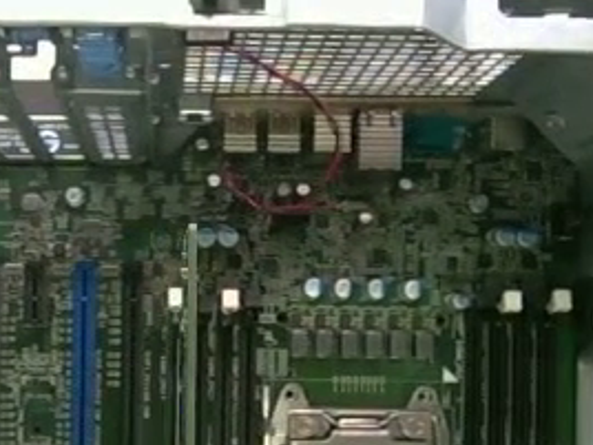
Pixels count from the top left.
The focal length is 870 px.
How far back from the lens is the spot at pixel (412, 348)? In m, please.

0.377 metres.

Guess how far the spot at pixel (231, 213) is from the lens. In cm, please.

37.5 centimetres.

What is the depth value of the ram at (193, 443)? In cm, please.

35.2 centimetres.

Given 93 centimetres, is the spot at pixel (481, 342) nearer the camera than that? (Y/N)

Y.

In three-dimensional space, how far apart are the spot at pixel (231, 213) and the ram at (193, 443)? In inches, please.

3.9 inches.

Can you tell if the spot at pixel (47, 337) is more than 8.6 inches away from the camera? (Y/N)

Y.

